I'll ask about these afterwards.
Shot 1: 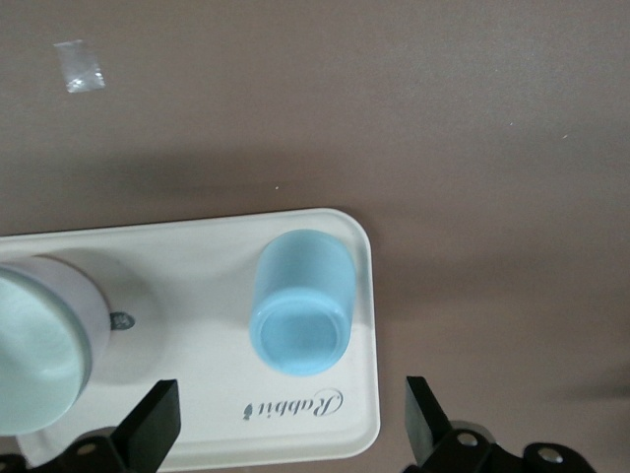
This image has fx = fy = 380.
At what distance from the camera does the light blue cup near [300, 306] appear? 205 mm
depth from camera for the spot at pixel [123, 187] 272 mm
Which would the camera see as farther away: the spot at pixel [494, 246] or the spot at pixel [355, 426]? the spot at pixel [355, 426]
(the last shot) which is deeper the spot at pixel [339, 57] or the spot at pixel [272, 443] the spot at pixel [272, 443]
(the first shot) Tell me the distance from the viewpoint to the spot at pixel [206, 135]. 261 mm
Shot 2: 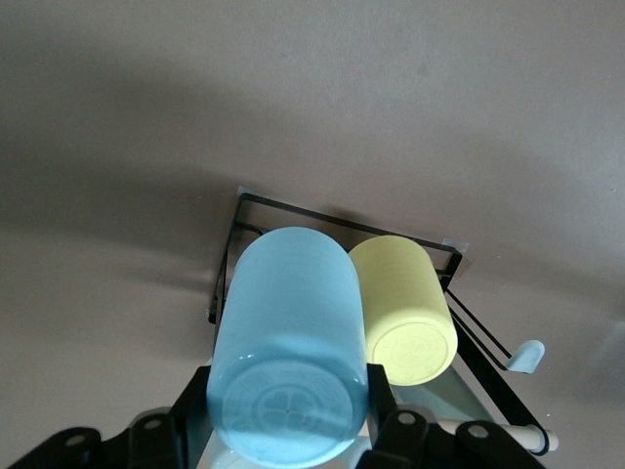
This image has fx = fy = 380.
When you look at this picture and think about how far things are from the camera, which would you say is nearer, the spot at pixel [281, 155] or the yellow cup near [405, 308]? the yellow cup near [405, 308]
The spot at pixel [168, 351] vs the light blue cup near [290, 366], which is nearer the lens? the light blue cup near [290, 366]
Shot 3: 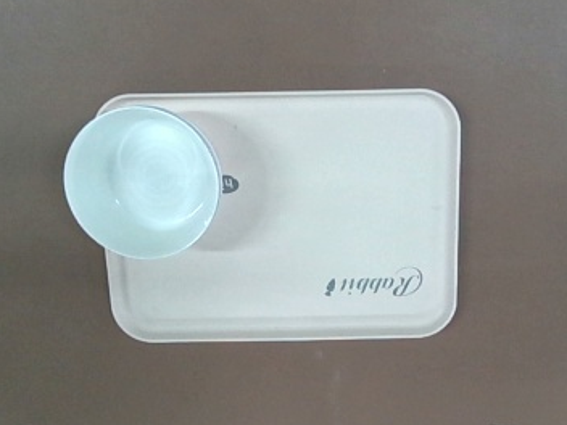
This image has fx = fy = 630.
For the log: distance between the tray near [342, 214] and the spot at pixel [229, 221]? 99 mm
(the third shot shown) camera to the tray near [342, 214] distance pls 544 mm
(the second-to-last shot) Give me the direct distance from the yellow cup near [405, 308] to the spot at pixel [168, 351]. 272 mm
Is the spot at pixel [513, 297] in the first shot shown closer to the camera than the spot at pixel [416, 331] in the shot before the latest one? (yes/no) no
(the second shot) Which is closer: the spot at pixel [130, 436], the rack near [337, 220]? the spot at pixel [130, 436]
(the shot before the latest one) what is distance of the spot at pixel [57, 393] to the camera 379 mm
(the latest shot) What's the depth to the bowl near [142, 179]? 534 mm
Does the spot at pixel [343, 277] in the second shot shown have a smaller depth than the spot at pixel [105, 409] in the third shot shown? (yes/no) yes
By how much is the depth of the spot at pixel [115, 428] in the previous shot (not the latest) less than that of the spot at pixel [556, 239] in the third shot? 121 mm
